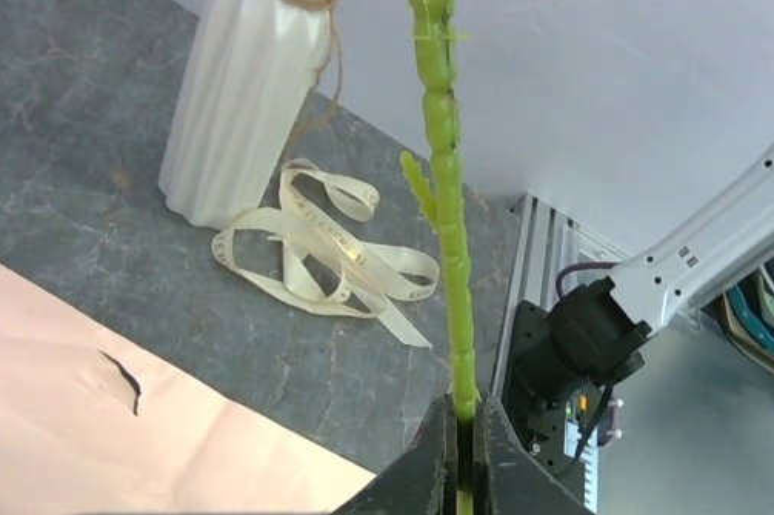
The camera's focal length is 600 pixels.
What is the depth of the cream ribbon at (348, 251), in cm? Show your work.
Physical size ≈ 19.4 cm
Edges: (244, 212), (435, 285)
Size in the image = √((435 − 244)² + (285 − 212)²) = 204 px
Distance = focal length × physical size / size in the image = 600 × 19.4 / 204 = 57.1 cm
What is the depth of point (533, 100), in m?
0.721
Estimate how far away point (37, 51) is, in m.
0.514
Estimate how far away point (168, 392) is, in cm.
39.8
